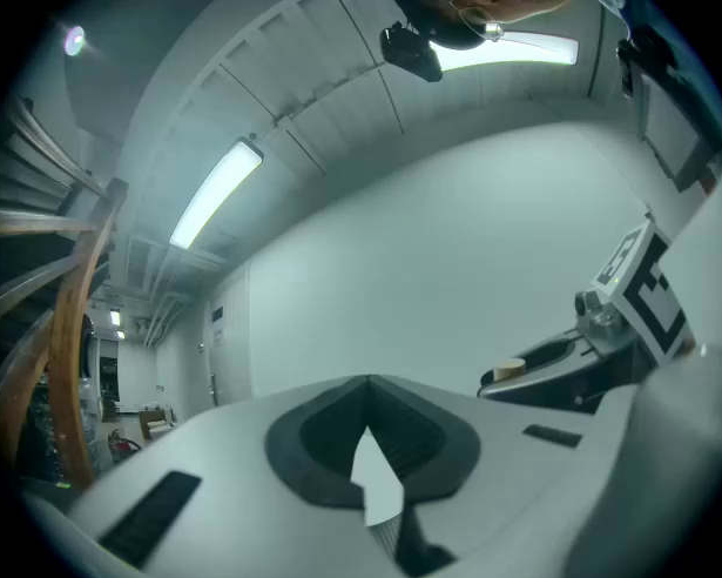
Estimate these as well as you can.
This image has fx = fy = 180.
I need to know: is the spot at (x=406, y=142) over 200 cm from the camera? No
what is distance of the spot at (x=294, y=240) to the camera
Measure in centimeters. Approx. 111.1 cm
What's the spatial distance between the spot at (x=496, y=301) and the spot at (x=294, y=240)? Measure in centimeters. Approx. 115.8 cm
